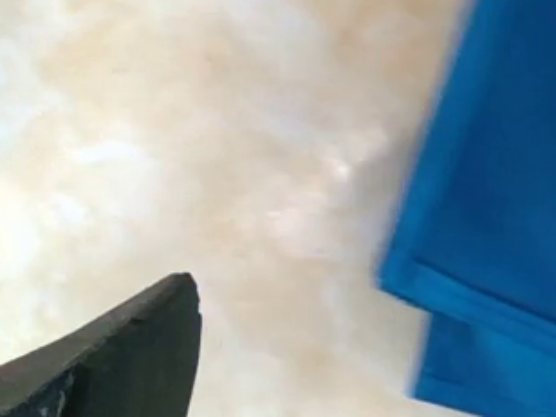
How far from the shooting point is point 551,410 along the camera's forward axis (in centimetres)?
20.0

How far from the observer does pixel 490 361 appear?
200mm

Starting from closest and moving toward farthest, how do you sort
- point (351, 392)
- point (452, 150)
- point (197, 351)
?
1. point (197, 351)
2. point (452, 150)
3. point (351, 392)

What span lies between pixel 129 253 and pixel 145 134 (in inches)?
1.39

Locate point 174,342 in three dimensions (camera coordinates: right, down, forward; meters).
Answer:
(-0.017, 0.022, 0.135)

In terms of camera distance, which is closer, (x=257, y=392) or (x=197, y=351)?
(x=197, y=351)

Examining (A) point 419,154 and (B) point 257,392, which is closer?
(A) point 419,154

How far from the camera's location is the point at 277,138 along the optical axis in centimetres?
21.4

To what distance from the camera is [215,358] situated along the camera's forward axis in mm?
233

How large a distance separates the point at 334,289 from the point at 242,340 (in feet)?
0.105

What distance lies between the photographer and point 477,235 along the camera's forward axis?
19.5 cm

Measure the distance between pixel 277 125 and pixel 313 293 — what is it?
1.87 inches

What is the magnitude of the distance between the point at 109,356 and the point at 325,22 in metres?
0.123

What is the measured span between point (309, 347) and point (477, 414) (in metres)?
0.050

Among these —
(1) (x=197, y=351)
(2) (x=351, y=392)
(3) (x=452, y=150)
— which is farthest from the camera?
(2) (x=351, y=392)

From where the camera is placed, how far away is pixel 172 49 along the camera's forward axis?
21.9cm

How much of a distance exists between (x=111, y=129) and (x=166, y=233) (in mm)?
33

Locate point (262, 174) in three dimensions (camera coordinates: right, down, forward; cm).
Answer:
(-0.3, -1.0, 21.7)

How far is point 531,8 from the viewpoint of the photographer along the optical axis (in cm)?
18.1

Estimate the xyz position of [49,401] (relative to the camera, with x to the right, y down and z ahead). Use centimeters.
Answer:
(-2.4, 2.1, 9.2)

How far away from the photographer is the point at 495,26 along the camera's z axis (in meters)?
0.184

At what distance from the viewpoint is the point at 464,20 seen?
0.191 metres
